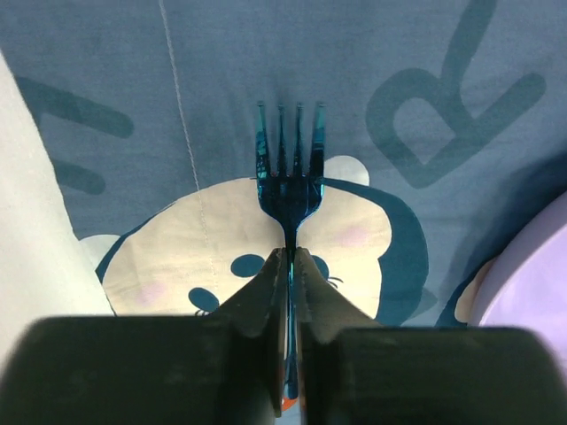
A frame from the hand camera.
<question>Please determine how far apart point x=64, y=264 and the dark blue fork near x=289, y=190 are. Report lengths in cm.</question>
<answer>10.3 centimeters</answer>
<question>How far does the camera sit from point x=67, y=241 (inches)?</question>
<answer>5.5 inches</answer>
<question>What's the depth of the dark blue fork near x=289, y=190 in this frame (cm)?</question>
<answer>12.9 centimeters</answer>
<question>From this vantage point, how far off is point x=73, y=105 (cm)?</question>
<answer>11.0 centimeters</answer>
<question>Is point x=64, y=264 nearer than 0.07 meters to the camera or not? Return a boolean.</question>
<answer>false</answer>
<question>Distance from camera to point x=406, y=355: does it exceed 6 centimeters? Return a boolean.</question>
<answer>false</answer>
